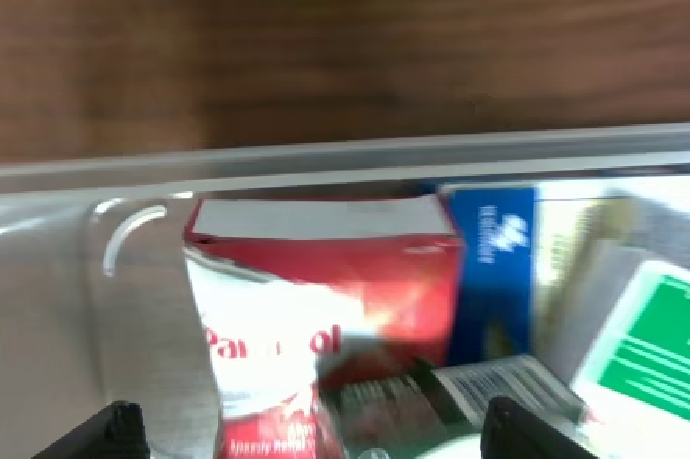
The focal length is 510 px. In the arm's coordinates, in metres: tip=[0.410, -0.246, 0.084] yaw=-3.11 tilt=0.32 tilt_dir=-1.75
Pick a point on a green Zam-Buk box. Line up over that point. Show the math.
Green Zam-Buk box: pixel (399, 456)
Spot straight below the gripper: (288, 356)
Gap right in the picture ≈ 0.024 m
Gap up in the picture ≈ -0.016 m
Picture right, in the arm's axes = (cos(yaw), sin(yaw)) = (cos(-3.11), sin(-3.11)) = (-1.000, -0.032)
Picture up, in the arm's axes = (-sin(yaw), cos(yaw)) = (0.032, -1.000)
Move = gap right × picture right + gap up × picture up = 0.024 × (-1.000, -0.032) + (-0.016) × (0.032, -1.000) = (-0.025, 0.015) m
New position = tip + move = (0.410, -0.246) + (-0.025, 0.015) = (0.385, -0.231) m
Length of the move = √((-0.025)² + 0.015²) = 0.029 m
Lined up already (within 0.02 m)? 0.029 ≥ 0.02, so no
